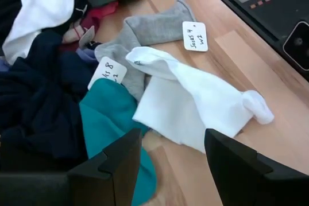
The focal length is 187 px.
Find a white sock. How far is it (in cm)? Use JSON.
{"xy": [196, 103], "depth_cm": 18.0}
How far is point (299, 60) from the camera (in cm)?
21.0
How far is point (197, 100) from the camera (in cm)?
18.1
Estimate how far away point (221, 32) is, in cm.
27.4
